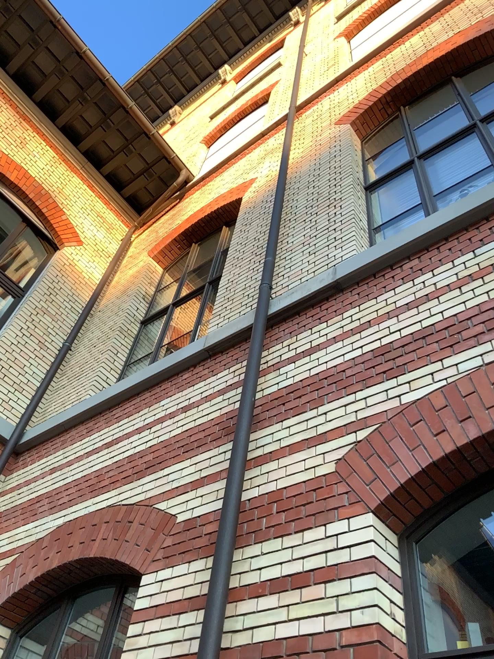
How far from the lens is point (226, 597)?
8.64 ft

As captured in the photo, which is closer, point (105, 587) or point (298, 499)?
point (298, 499)

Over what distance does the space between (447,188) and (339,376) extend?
2.45 meters

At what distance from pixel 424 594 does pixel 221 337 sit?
99.3 inches

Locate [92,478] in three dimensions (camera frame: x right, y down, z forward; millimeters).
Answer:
(-1270, 1287, 4523)

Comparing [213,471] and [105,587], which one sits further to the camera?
[105,587]

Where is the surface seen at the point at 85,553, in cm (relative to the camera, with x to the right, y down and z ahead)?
(-114, 163, 387)

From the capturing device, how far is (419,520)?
2.64m

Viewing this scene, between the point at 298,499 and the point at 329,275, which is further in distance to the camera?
the point at 329,275

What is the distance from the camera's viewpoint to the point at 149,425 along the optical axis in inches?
178

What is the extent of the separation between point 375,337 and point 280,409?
0.75 metres

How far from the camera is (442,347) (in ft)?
9.70

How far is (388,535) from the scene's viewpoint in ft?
8.21

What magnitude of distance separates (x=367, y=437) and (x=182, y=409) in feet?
6.03

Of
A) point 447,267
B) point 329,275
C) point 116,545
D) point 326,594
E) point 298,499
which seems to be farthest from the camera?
point 329,275

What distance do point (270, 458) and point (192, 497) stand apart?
0.62m

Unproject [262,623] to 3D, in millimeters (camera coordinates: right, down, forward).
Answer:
(75, 1365, 2490)

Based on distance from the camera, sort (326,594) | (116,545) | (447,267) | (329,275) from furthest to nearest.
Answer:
(329,275)
(116,545)
(447,267)
(326,594)

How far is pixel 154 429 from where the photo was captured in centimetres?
439

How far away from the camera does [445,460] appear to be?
99.9 inches

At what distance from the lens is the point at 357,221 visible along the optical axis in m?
4.73

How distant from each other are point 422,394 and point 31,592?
10.7ft

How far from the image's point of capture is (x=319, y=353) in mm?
3645
